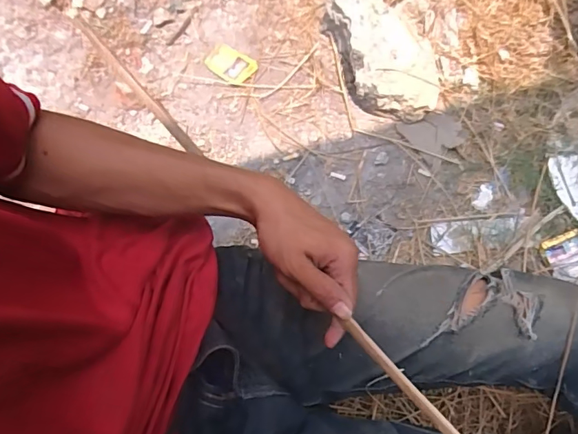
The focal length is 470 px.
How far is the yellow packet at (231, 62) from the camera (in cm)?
98.6
